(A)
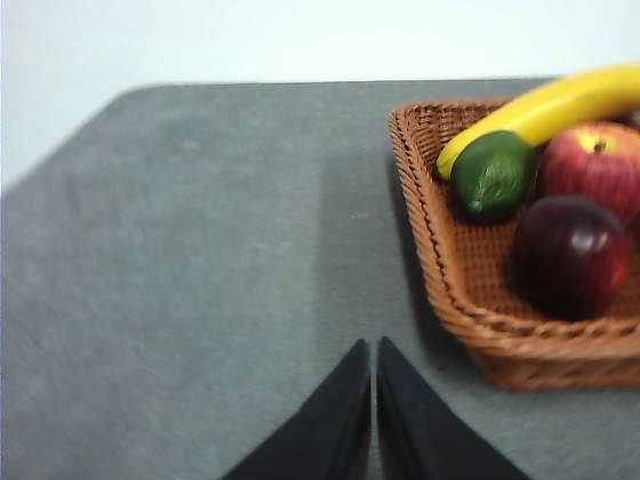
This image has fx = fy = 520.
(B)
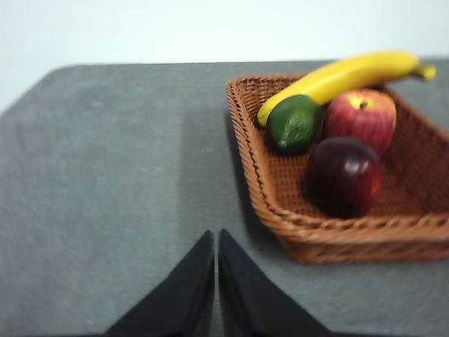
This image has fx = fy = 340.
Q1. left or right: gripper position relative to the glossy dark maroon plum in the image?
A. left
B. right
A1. A

